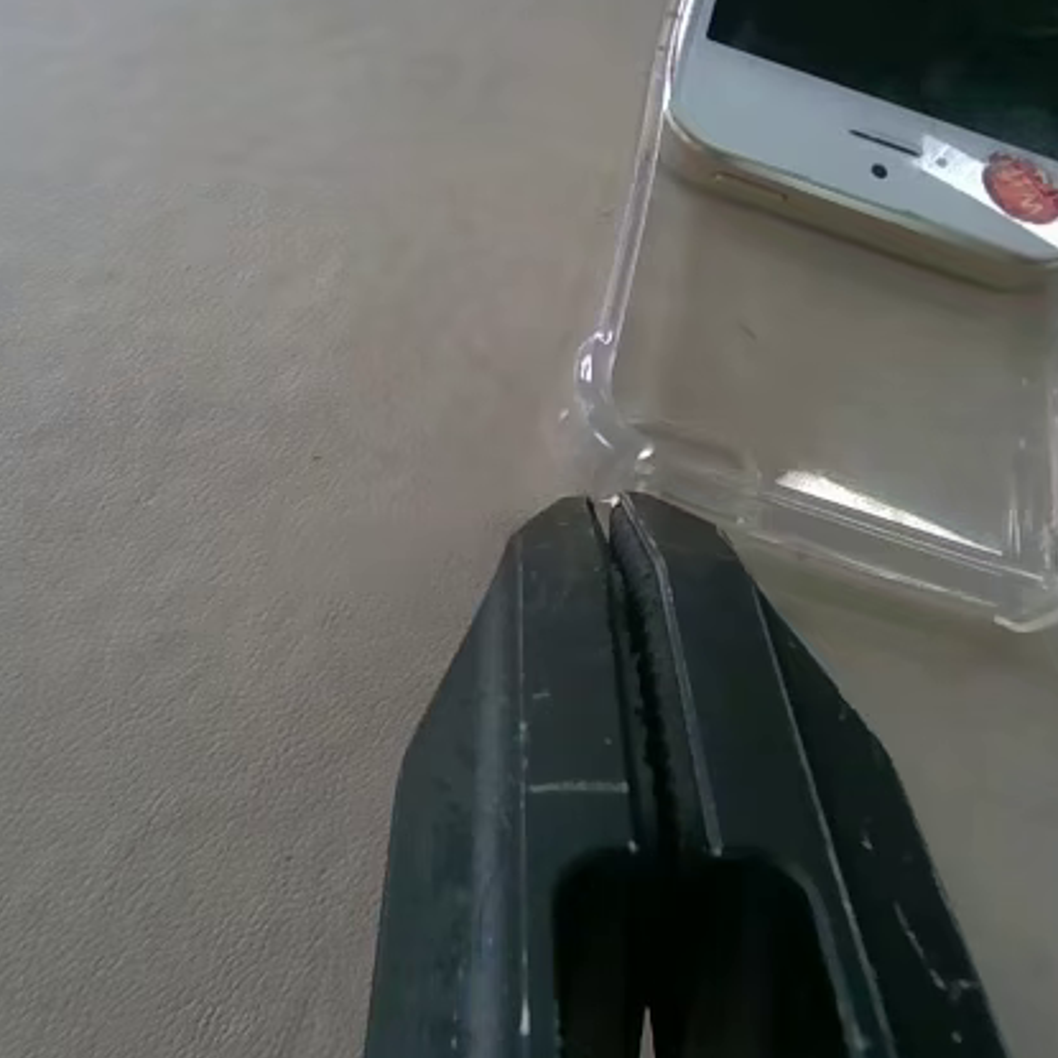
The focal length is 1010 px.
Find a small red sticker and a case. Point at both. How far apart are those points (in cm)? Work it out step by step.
Small red sticker: at (1013, 182), depth ≈ 12.0 cm
Case: at (883, 419), depth ≈ 11.3 cm
Difference in the image plane ≈ 3.4 cm
Depth difference = 12.0 − 11.3 = 0.7 cm
Distance = √(difference in the image plane² + depth difference²) = √(3.4² + 0.7²) = 3.5 cm
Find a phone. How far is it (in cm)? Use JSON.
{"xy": [809, 72], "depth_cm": 12.2}
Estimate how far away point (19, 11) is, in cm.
12.3
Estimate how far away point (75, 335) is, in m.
0.106
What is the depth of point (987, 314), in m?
0.122
